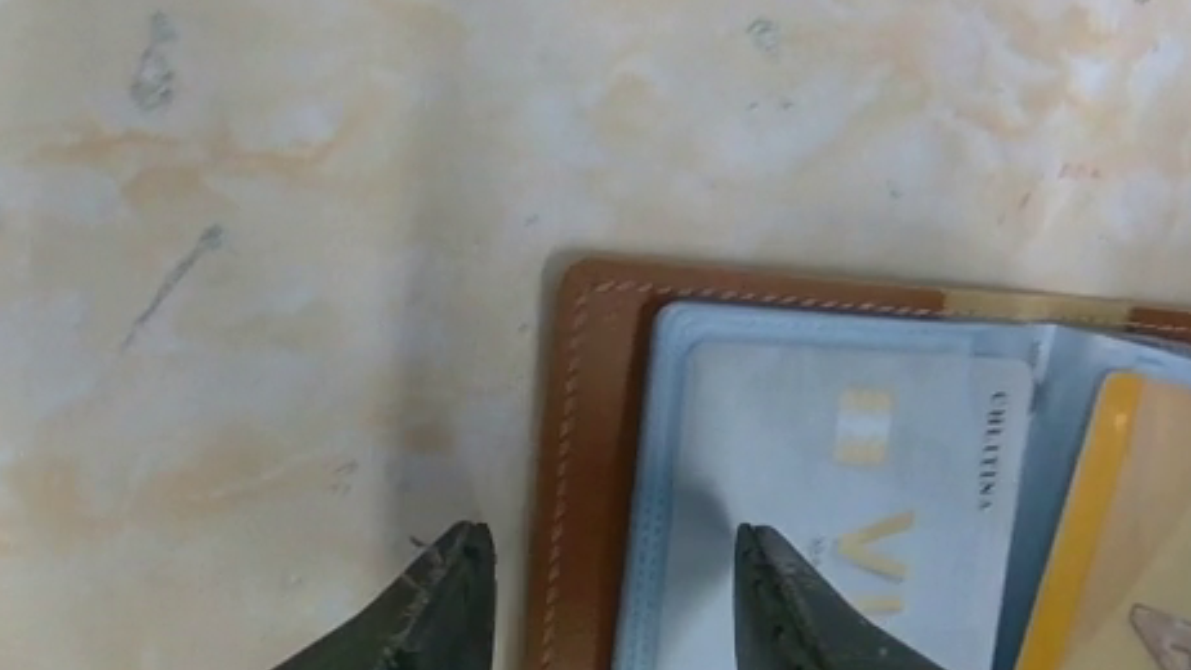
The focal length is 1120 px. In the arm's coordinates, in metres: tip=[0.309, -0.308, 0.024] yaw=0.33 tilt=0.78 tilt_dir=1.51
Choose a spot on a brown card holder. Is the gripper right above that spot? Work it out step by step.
Brown card holder: at (617, 292)
Where the gripper would land: (592, 541)
Offset right in the picture ≈ 0.004 m
Offset up in the picture ≈ 0.034 m
Picture right, in the arm's axes = (cos(yaw), sin(yaw)) = (cos(0.33), sin(0.33)) = (0.946, 0.324)
Picture up, in the arm's axes = (-sin(yaw), cos(yaw)) = (-0.324, 0.946)
Move = offset right × picture right + offset up × picture up = 0.004 × (0.946, 0.324) + 0.034 × (-0.324, 0.946) = (-0.007, 0.033) m
Target = tip + move = (0.309, -0.308) + (-0.007, 0.033) = (0.302, -0.275) m
Length of the move = √((-0.007)² + 0.033²) = 0.034 m
Lined up (within 0.02 m)? 0.034 ≥ 0.02, so no
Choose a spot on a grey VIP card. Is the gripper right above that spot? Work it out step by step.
Grey VIP card: at (836, 423)
Where the gripper would land: (592, 541)
Offset right in the picture ≈ 0.034 m
Offset up in the picture ≈ 0.016 m
Picture right, in the arm's axes = (cos(yaw), sin(yaw)) = (cos(0.33), sin(0.33)) = (0.946, 0.324)
Picture up, in the arm's axes = (-sin(yaw), cos(yaw)) = (-0.324, 0.946)
Move = offset right × picture right + offset up × picture up = 0.034 × (0.946, 0.324) + 0.016 × (-0.324, 0.946) = (0.027, 0.026) m
Target = tip + move = (0.309, -0.308) + (0.027, 0.026) = (0.336, -0.282) m
Length of the move = √(0.027² + 0.026²) = 0.037 m
Lined up (within 0.02 m)? 0.037 ≥ 0.02, so no
